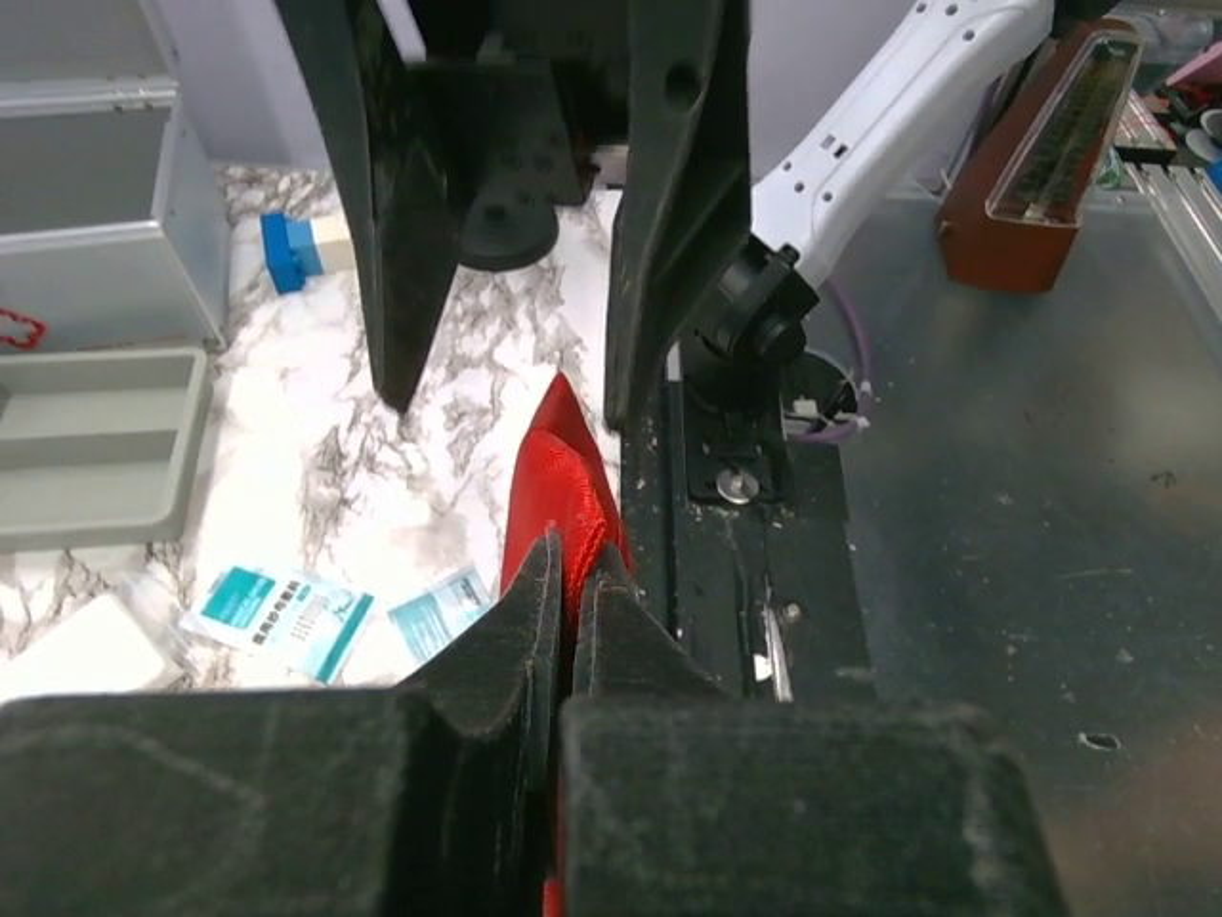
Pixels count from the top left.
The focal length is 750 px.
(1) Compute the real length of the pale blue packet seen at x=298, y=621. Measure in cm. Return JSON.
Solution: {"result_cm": 9.7}
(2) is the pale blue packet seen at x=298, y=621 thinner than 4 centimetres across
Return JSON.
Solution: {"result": false}
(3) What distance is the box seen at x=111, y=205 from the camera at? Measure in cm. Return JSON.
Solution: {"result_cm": 51.0}
